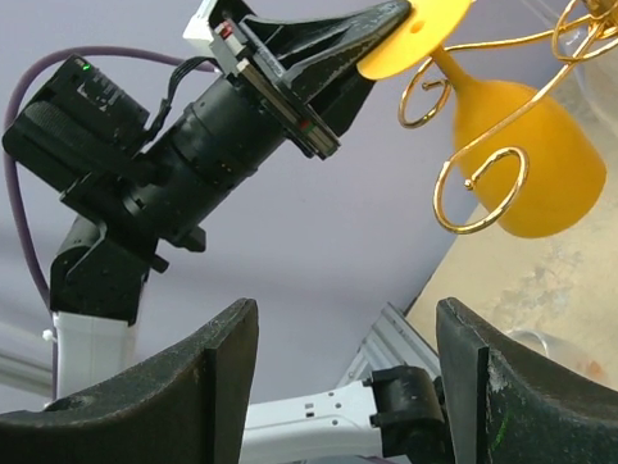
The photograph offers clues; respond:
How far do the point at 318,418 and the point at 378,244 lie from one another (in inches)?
14.52

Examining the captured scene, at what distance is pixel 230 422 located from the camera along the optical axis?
112mm

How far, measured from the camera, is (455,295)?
0.70 meters

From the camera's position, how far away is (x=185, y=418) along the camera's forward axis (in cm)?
8.4

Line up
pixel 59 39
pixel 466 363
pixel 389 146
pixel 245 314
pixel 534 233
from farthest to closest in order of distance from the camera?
pixel 389 146
pixel 59 39
pixel 534 233
pixel 245 314
pixel 466 363

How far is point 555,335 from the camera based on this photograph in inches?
20.97

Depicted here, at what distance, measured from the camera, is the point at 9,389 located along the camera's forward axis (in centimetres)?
71.0

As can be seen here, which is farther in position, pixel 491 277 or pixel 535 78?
pixel 535 78

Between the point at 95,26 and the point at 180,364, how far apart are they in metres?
0.66

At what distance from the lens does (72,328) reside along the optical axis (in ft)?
1.21

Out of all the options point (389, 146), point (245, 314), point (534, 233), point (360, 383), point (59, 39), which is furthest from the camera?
point (389, 146)

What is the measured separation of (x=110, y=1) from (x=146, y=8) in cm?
4.1

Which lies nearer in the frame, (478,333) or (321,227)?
(478,333)

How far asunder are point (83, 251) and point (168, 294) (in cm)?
43.5

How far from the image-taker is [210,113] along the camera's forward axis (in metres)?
0.31

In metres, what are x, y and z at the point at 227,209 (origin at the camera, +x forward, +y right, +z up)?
(0.741, -0.116, 0.031)

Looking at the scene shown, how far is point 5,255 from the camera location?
0.71 m

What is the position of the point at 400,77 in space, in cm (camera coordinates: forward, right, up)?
(72.9, 13.3, 22.3)

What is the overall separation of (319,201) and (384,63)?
0.50 m

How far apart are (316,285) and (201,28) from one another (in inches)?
19.98

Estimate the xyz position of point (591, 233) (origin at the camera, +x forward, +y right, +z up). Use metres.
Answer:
(0.553, 0.325, -0.002)

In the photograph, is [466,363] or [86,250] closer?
[466,363]

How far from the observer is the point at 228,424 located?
112 millimetres
